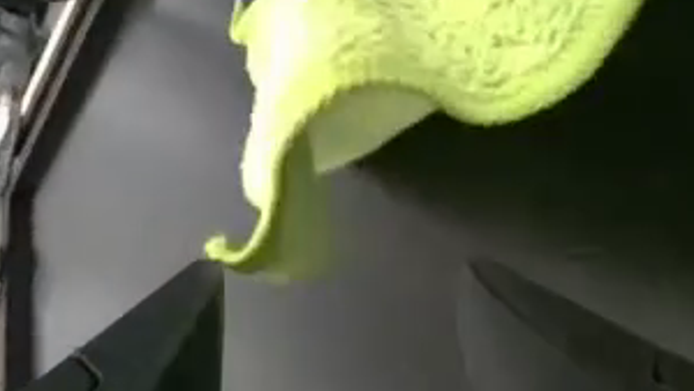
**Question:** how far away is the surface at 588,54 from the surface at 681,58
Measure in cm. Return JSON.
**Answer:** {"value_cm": 8.3}

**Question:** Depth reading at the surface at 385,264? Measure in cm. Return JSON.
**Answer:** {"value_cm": 25.2}

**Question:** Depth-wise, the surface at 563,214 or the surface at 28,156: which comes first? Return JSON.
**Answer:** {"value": "surface at 563,214"}

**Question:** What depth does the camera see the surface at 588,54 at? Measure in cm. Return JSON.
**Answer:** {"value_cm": 11.4}

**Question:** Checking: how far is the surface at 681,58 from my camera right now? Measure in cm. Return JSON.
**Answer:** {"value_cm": 18.4}

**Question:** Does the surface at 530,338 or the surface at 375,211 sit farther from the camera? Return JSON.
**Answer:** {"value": "surface at 375,211"}

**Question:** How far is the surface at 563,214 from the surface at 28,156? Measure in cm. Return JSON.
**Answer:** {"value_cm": 56.7}

